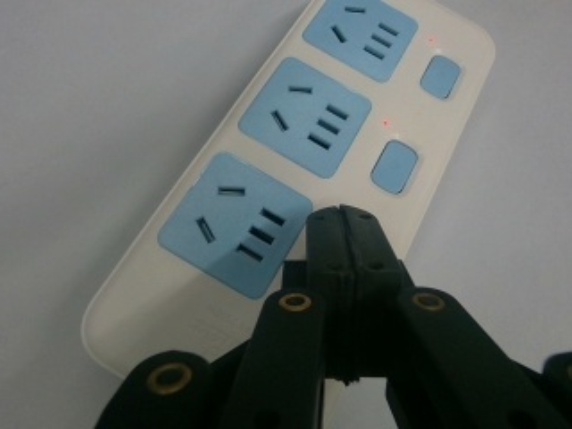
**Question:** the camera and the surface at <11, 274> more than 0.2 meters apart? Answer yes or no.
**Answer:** no

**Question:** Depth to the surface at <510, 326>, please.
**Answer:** 0.146 meters or so.

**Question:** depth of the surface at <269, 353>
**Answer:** Close to 0.059 meters.

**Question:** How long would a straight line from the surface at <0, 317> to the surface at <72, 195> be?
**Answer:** They're about 0.045 meters apart.

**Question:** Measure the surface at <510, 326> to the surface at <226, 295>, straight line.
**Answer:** It comes to 0.112 meters.

